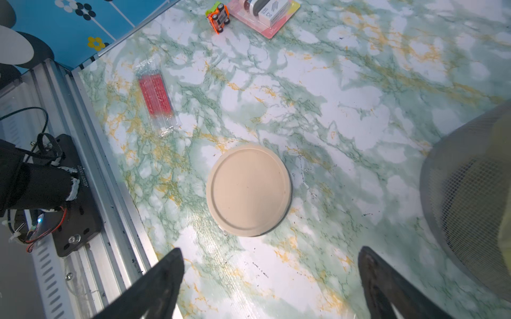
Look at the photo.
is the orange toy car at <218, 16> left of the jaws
Yep
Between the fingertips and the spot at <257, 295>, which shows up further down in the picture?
The spot at <257, 295>
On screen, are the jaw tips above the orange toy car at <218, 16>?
Nope
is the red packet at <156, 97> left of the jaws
Yep
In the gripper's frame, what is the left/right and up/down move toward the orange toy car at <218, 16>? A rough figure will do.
10 cm to the left; 16 cm up
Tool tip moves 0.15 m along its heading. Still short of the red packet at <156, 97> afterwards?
Yep
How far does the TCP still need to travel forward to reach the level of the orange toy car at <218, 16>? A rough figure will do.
About 37 cm
